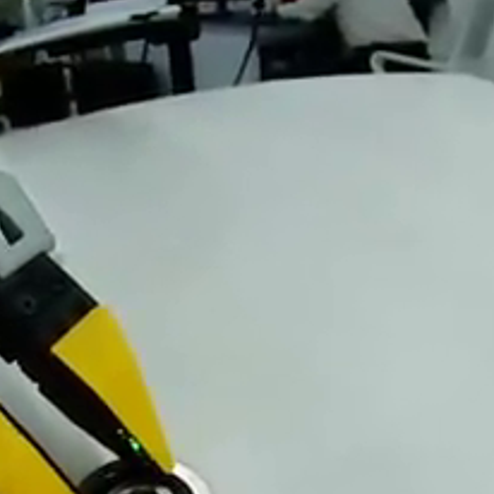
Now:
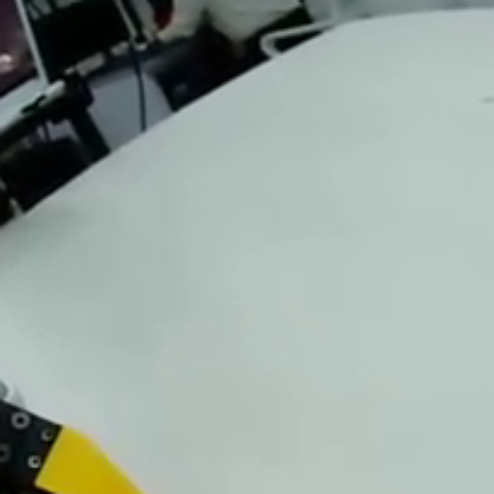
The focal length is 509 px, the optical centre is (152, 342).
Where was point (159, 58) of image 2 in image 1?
[270, 29]
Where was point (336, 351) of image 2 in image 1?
[372, 353]
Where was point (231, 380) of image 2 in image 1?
[261, 337]
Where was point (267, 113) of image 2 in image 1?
[364, 118]
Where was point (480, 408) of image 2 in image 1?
[489, 463]
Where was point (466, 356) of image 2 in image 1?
[490, 410]
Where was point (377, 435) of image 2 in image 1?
[388, 446]
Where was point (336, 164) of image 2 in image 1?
[419, 189]
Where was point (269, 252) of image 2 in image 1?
[332, 239]
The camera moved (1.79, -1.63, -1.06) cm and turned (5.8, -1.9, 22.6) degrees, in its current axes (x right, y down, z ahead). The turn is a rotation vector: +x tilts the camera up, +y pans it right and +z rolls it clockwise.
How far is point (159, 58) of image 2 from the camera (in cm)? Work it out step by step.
In image 1: (270, 29)
Lens distortion: too large to triangulate
Depth by eye ≈ 185.6 cm
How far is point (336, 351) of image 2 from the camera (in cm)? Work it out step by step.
In image 1: (372, 353)
Lens distortion: too large to triangulate
Depth by eye ≈ 20.4 cm
